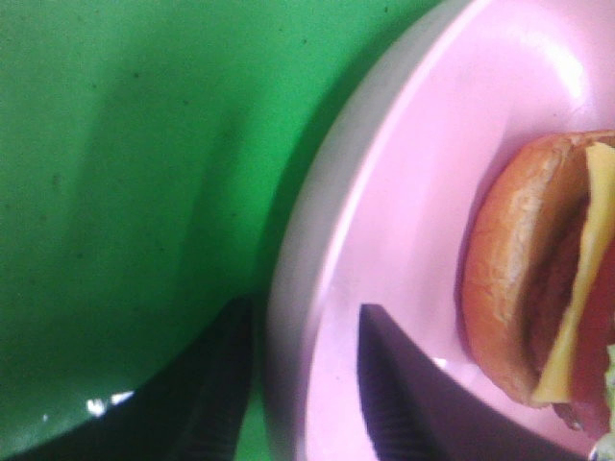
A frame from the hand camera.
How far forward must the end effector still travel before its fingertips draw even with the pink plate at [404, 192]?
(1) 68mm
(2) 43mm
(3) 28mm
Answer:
(3) 28mm
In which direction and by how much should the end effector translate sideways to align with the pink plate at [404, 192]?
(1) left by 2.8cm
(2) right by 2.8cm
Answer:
(2) right by 2.8cm
